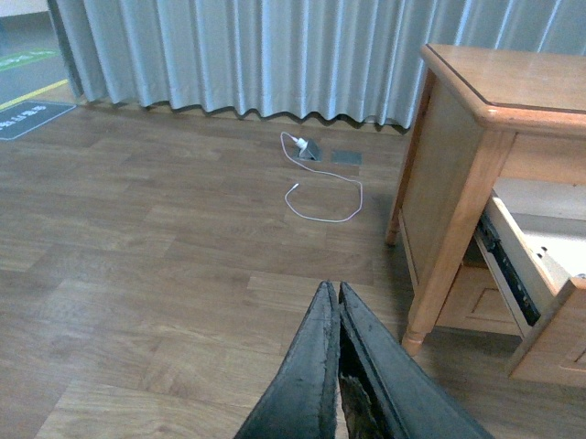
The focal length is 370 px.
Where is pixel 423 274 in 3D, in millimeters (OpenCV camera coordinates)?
(221, 85, 617)

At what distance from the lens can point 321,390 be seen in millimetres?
64

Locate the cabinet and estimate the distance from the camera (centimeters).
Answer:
(475, 137), 45.4 centimeters

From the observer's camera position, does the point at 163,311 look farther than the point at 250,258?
No

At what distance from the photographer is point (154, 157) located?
54.61 inches

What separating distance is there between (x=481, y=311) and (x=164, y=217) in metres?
0.86

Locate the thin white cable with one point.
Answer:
(320,219)

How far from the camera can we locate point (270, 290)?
0.87 metres

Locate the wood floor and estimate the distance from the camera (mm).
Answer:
[165, 273], 897 mm

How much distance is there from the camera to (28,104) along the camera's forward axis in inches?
70.68

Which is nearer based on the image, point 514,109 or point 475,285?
point 514,109

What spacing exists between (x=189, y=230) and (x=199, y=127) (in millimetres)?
773

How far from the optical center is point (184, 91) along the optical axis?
67.87 inches

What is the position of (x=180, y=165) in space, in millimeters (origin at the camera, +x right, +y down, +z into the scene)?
(-411, -216, 1342)

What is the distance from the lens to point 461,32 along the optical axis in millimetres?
1430

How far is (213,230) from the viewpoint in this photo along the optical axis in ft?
3.42

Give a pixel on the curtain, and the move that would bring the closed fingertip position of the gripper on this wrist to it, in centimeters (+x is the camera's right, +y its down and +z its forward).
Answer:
(256, 55), offset (-16.5, -75.9, 148.1)

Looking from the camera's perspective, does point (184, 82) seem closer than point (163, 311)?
No

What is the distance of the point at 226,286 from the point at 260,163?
25.40 inches

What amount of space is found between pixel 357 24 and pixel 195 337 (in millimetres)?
1361

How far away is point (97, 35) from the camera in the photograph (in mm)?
1574
